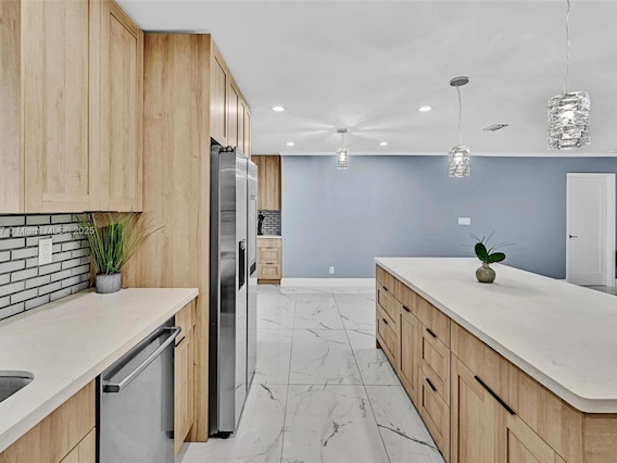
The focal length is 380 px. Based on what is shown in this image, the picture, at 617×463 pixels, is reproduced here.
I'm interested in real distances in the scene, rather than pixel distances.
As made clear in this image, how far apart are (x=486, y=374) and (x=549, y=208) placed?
21.3ft

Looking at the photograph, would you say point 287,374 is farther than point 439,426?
Yes

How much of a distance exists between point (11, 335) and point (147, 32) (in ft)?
5.57

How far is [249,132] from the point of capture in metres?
3.61

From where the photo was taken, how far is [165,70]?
211 centimetres

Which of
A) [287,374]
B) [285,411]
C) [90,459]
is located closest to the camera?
[90,459]

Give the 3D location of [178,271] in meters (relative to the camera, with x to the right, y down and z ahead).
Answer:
(-0.73, 0.22, 2.11)

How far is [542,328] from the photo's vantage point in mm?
1475

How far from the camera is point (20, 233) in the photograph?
1589 mm

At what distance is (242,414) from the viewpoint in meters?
2.42

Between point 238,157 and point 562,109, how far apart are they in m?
1.67

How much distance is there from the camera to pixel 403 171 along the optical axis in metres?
6.69

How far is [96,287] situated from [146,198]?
55 centimetres

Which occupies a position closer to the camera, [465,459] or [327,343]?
[465,459]

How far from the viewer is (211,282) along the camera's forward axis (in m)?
2.12

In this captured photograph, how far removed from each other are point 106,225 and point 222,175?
2.28ft

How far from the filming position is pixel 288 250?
21.9 feet

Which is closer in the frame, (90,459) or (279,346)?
(90,459)

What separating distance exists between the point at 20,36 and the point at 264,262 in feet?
18.6

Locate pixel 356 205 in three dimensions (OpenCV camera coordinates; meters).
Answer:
(0.86, -0.45, 6.67)

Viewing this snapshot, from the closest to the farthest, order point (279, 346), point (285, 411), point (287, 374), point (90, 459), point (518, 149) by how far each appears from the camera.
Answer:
1. point (90, 459)
2. point (285, 411)
3. point (287, 374)
4. point (279, 346)
5. point (518, 149)

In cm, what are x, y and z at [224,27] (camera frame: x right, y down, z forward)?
(-47, -114, 209)

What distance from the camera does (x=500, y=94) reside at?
327 centimetres
